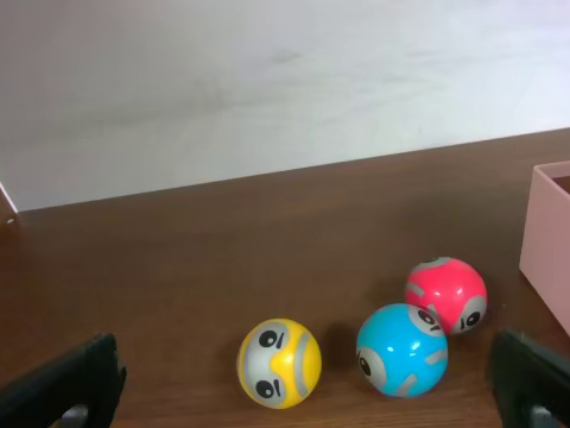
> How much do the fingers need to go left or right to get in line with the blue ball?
Seen from the wrist camera, the blue ball is offset from the fingertips by 5.6 cm to the right.
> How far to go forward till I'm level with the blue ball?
Projected onto the approach axis, the distance from the fingertips to the blue ball comes to 10.2 cm.
